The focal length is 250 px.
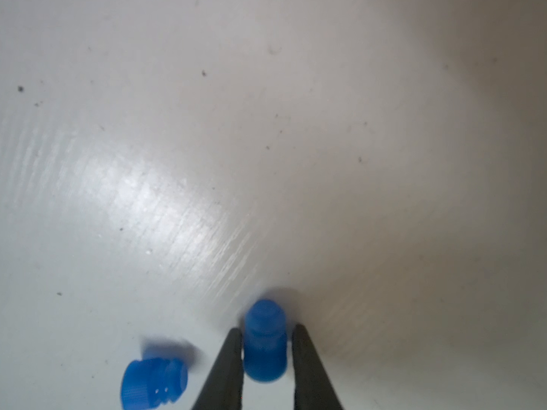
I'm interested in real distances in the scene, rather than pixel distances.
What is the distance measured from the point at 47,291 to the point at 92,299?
0.018 m

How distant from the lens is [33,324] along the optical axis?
98mm

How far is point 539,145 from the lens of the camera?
79 mm

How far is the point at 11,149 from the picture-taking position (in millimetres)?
78

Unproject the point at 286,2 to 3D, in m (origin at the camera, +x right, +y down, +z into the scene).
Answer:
(0.003, -0.052, 0.068)

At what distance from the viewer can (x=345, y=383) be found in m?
0.107

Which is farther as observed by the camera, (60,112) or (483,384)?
(483,384)

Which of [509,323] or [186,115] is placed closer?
[186,115]

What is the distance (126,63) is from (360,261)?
95 mm

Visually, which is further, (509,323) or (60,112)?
(509,323)

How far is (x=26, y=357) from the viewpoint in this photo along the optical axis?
4.07 inches

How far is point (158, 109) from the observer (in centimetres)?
7.5

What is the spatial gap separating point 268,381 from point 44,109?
0.109 meters

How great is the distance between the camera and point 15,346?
0.102 m

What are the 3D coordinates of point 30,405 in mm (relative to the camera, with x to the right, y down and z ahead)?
(-111, 85, 112)

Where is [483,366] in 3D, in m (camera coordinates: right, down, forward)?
(0.080, 0.057, 0.102)

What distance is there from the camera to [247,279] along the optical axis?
0.094m

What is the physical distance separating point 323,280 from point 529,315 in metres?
0.074

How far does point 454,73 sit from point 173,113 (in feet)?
0.270

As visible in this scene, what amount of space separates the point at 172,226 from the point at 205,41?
55 mm

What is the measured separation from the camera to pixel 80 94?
0.073 meters
